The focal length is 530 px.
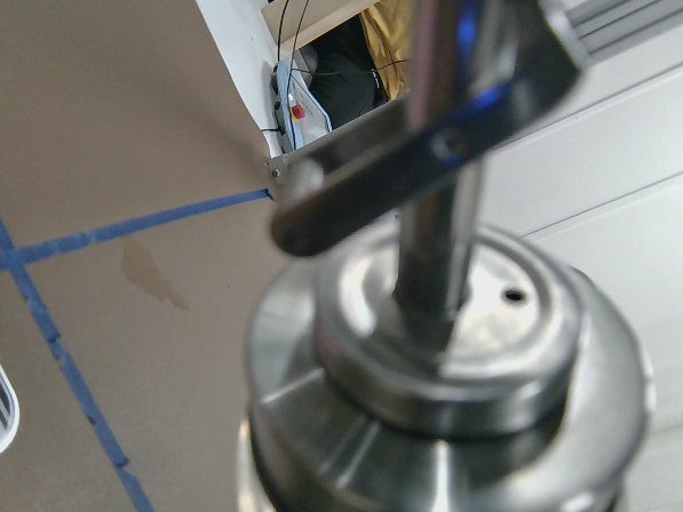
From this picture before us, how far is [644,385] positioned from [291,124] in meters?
0.949

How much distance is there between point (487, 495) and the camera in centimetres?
10.4

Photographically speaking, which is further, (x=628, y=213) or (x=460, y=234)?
(x=628, y=213)

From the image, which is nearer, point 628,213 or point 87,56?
point 87,56

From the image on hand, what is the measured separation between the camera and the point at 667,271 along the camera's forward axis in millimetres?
1383

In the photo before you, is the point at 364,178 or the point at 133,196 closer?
the point at 364,178

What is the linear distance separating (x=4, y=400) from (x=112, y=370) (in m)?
0.070

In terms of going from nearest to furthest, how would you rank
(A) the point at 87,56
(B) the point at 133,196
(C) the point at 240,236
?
(B) the point at 133,196
(A) the point at 87,56
(C) the point at 240,236

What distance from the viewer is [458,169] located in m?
0.102

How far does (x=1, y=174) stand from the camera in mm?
324

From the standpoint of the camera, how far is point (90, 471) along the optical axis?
286mm

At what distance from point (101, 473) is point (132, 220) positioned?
188mm

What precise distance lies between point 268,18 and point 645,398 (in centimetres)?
123.5

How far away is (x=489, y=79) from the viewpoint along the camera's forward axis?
95 millimetres

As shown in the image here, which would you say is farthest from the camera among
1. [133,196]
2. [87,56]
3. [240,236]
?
[240,236]

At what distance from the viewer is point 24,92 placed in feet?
1.218

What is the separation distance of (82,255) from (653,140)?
1.340 m

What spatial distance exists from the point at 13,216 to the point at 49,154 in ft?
0.221

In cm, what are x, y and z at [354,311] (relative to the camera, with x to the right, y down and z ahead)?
(0.3, 1.3, 12.2)

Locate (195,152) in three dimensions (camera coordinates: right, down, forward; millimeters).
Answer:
(-146, -104, 530)

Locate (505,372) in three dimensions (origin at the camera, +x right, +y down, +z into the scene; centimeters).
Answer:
(3.4, 2.4, 11.0)

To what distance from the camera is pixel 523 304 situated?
0.124m

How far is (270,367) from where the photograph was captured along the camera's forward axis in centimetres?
12.3
